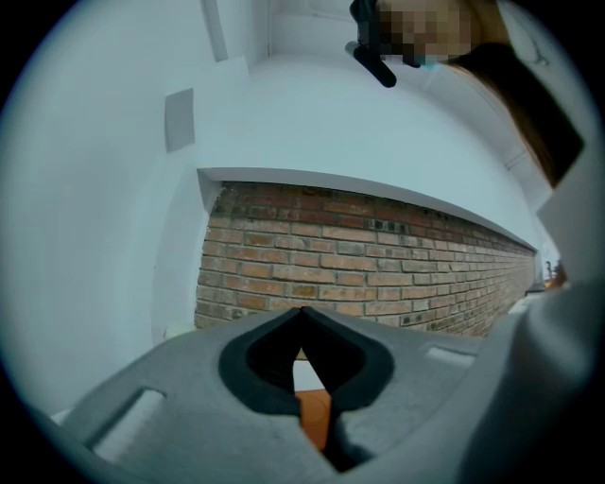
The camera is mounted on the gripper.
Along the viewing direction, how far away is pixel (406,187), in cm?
46.8 cm.
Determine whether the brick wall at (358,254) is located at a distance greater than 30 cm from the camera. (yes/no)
Yes.
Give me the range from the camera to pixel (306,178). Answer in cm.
49.3 cm.
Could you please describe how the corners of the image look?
Dark, with a rounded fisheye edge.
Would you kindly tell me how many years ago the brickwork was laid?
I'm sorry, but the photo can't show how many years ago the brickwork was laid.
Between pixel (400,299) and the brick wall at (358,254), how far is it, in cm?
27.2 cm.
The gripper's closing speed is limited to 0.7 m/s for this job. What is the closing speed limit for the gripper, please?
0.7 m/s
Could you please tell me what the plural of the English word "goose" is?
Geese
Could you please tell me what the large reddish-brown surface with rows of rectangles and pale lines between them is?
It is a brick wall.
